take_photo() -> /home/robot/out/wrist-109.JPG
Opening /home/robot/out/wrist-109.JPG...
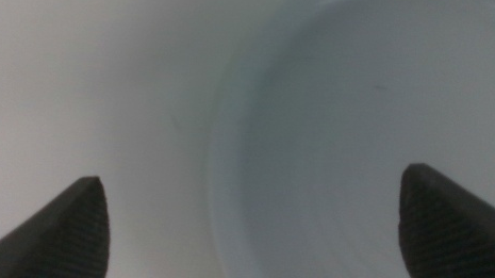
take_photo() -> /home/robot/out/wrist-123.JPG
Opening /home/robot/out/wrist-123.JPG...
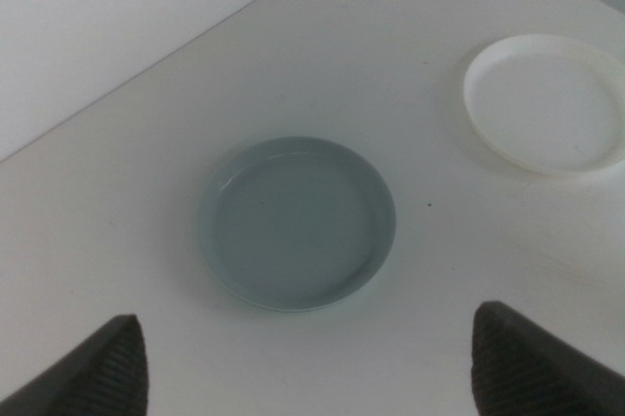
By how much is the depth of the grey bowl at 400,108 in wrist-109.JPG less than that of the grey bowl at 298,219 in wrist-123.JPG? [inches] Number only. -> 12.7
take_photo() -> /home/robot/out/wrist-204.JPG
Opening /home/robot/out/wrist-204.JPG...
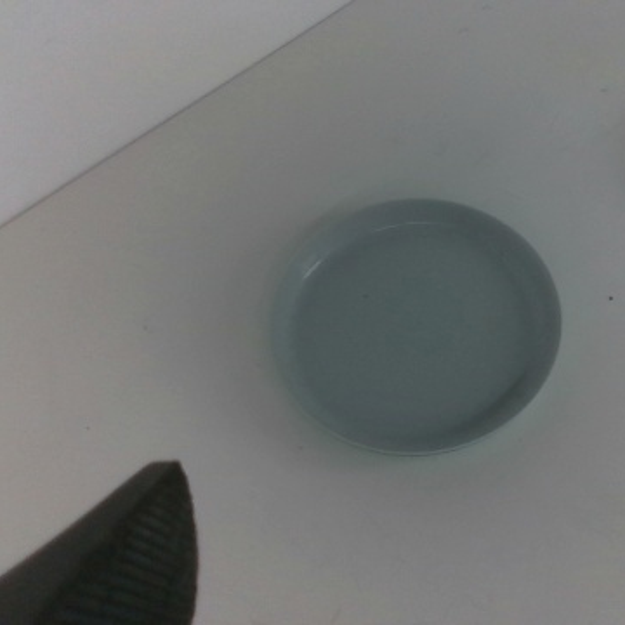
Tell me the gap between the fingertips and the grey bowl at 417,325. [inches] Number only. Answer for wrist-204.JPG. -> 16.2
